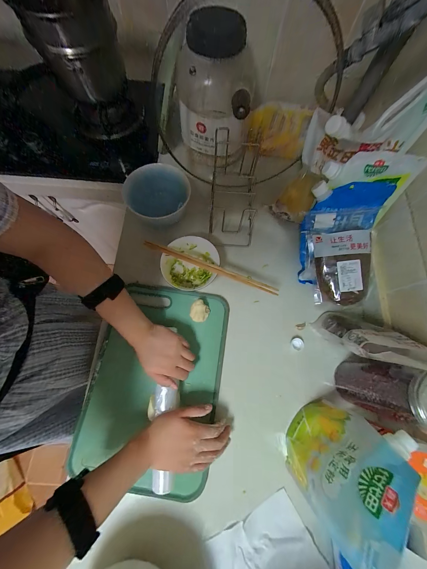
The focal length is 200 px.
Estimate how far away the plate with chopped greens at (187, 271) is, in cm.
45.3
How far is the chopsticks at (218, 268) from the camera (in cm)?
42.1
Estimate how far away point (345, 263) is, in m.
0.414
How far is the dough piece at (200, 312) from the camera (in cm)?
43.2
